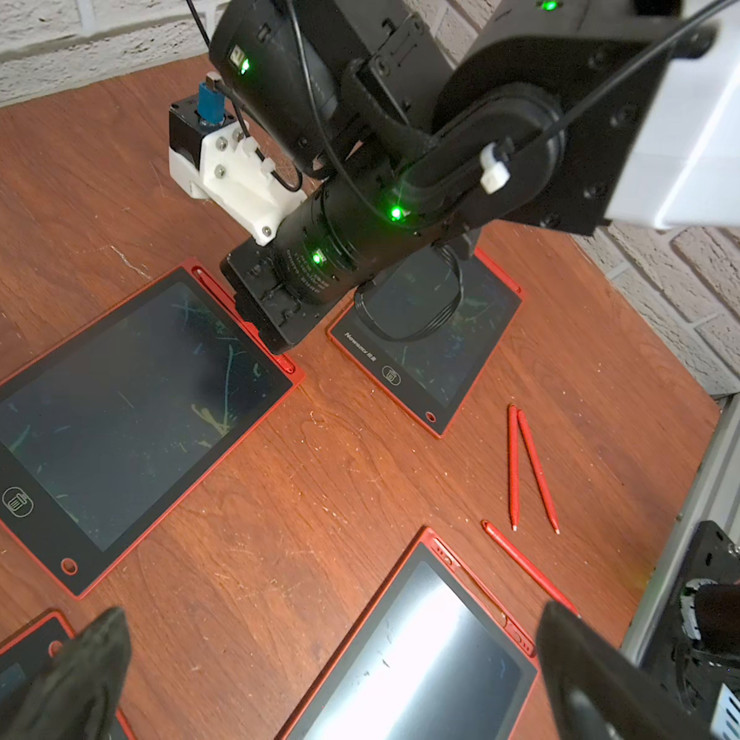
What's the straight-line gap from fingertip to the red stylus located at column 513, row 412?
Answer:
367 millimetres.
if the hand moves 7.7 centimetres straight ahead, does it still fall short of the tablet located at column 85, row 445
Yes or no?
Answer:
yes
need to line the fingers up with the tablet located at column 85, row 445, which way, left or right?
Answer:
My answer: left.
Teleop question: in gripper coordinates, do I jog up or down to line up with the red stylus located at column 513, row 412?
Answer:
It's down in the gripper's frame.
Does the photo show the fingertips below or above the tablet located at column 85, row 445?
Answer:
The fingertips appear below the tablet located at column 85, row 445 in the photo.
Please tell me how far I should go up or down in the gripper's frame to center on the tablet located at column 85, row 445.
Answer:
It's 84 millimetres down in the gripper's frame.
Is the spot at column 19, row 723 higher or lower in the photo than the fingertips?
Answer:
The spot at column 19, row 723 is lower in the photo.
